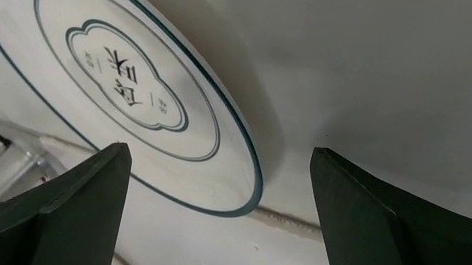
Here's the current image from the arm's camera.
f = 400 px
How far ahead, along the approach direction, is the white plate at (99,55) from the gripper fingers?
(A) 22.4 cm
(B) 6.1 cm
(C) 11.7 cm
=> B
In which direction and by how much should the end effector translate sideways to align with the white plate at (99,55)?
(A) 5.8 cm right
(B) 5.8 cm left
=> B
